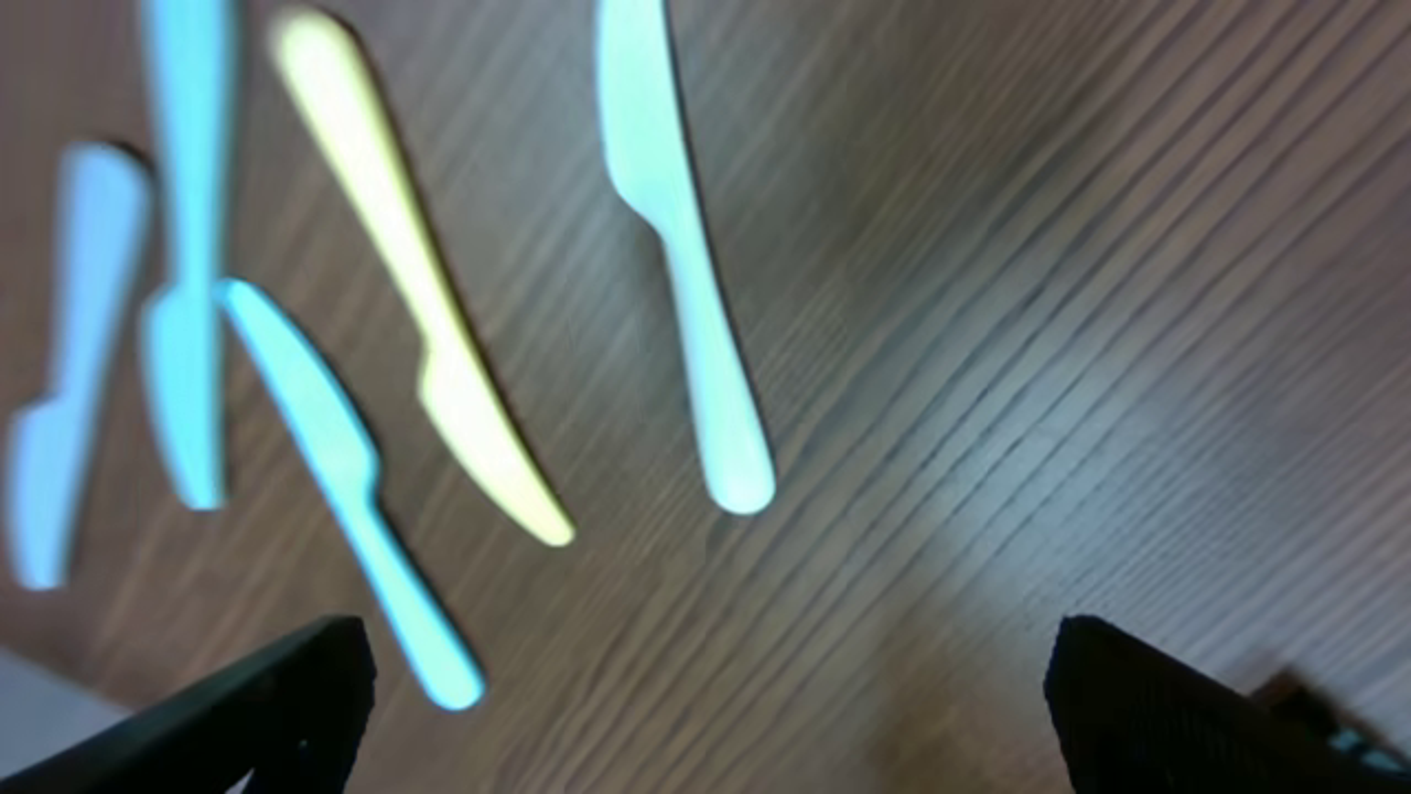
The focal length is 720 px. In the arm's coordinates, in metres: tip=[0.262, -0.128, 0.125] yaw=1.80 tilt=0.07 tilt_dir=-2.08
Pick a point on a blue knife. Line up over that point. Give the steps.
Blue knife: pixel (316, 406)
Going straight down, the gripper lands at: (722, 348)
Gap right in the image ~ -0.133 m
Gap up in the image ~ -0.024 m
Image right, in the arm's axes = (cos(yaw), sin(yaw)) = (cos(1.80), sin(1.80)) = (-0.227, 0.974)
Image up, in the arm's axes = (-sin(yaw), cos(yaw)) = (-0.974, -0.227)
Move = gap right * image right + gap up * image up = -0.133 * (-0.227, 0.974) + (-0.024) * (-0.974, -0.227) = (0.054, -0.124) m
New position = tip + move = (0.262, -0.128) + (0.054, -0.124) = (0.316, -0.252) m
Distance to move = sqrt(0.054**2 + (-0.124)**2) = 0.135 m
Lined up to begin with (within 0.02 m)? 0.135 >= 0.02, so no
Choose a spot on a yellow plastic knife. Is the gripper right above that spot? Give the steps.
Yellow plastic knife: pixel (316, 54)
Going straight down, the gripper lands at: (722, 348)
Gap right in the image ~ -0.112 m
Gap up in the image ~ 0.080 m
Image right, in the arm's axes = (cos(yaw), sin(yaw)) = (cos(1.80), sin(1.80)) = (-0.227, 0.974)
Image up, in the arm's axes = (-sin(yaw), cos(yaw)) = (-0.974, -0.227)
Move = gap right * image right + gap up * image up = -0.112 * (-0.227, 0.974) + 0.080 * (-0.974, -0.227) = (-0.052, -0.127) m
New position = tip + move = (0.262, -0.128) + (-0.052, -0.127) = (0.210, -0.255) m
Distance to move = sqrt((-0.052)**2 + (-0.127)**2) = 0.137 m
Lined up (within 0.02 m)? 0.137 >= 0.02, so no
